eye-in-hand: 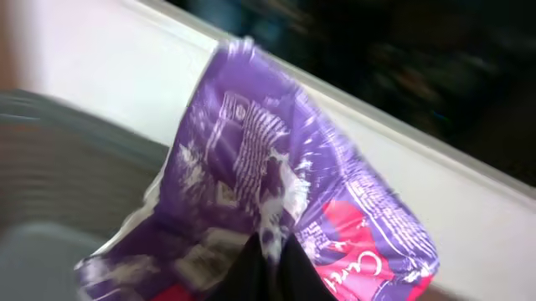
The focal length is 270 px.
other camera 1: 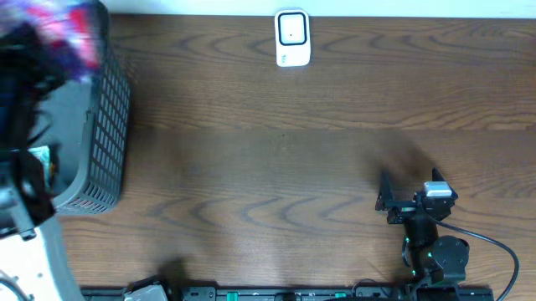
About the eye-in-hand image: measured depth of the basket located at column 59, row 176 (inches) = 17
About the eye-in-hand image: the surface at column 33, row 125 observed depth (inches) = 15
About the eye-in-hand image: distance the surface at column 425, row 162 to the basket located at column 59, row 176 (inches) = 26
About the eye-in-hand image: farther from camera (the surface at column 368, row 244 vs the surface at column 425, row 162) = surface at column 425, row 162
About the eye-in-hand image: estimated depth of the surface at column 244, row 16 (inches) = 22
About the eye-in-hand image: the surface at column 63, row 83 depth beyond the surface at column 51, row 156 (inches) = 8
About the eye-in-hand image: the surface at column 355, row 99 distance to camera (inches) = 21
